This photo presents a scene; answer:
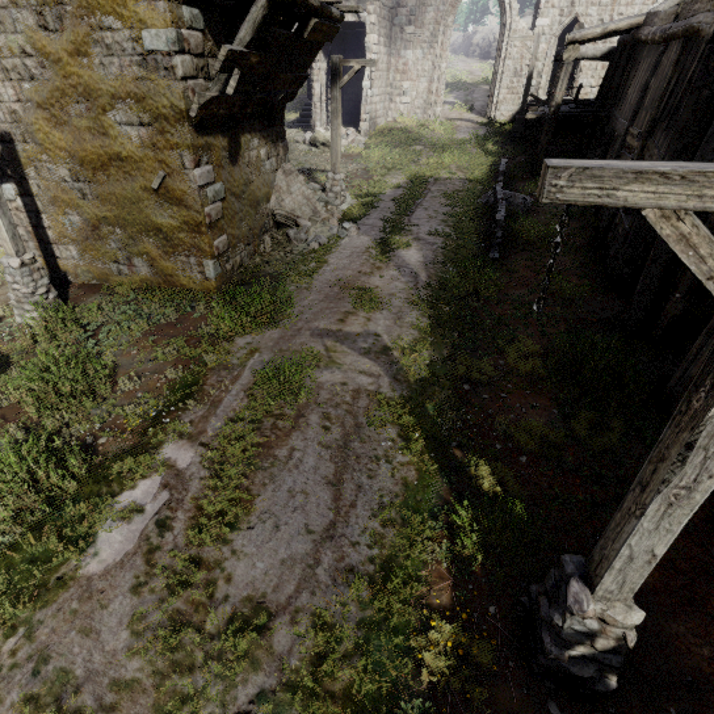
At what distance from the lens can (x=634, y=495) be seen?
338 cm

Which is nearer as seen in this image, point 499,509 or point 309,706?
point 309,706

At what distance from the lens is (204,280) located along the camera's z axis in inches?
421

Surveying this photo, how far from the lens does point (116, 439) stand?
277 inches

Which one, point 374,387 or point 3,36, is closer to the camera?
point 374,387

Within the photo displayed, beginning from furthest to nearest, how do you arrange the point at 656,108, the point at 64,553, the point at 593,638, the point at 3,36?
1. the point at 656,108
2. the point at 3,36
3. the point at 64,553
4. the point at 593,638

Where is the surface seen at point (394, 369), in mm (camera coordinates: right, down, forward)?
(711, 238, 8229)

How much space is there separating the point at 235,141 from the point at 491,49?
210ft

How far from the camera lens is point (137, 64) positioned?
8.25 m

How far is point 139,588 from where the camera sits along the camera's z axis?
4.82 metres

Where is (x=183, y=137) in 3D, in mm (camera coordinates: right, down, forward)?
(-3752, -4732, 8831)

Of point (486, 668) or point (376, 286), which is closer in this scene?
point (486, 668)

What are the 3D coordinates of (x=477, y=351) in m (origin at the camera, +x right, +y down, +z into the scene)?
(2.51, -0.13, 9.01)

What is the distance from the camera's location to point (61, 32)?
818cm

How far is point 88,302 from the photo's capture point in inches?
412

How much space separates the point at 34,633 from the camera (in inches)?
172

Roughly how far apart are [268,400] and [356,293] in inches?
166

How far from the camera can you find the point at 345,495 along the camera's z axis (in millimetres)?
5870

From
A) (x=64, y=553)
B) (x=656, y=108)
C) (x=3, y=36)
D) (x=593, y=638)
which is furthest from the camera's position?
(x=656, y=108)

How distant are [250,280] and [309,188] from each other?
6.33 metres

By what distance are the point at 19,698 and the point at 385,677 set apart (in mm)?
3585

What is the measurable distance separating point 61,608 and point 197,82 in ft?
31.7

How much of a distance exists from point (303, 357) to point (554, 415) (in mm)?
4741
